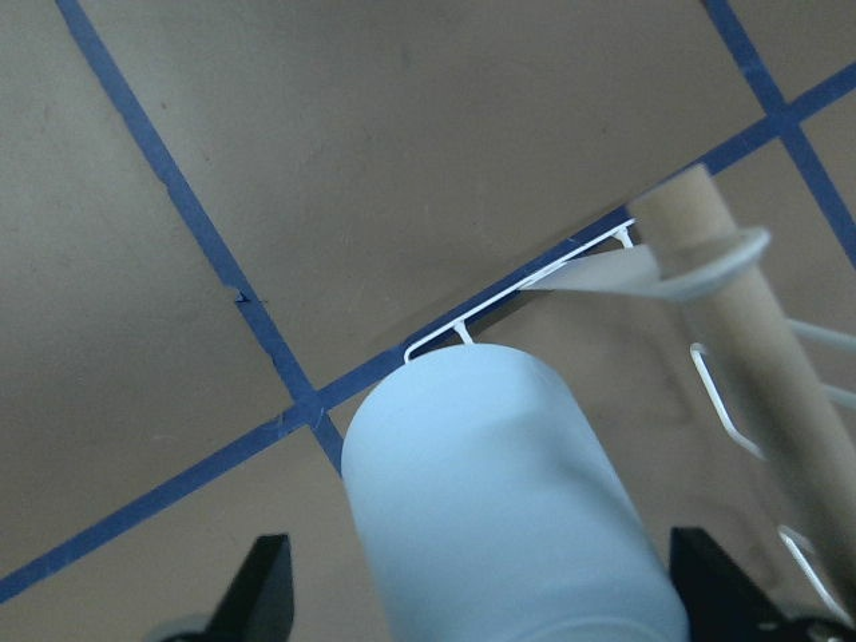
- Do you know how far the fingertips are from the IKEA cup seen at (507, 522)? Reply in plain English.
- The gap between the jaw tips and the IKEA cup seen at (507, 522) is about 3.8 centimeters.
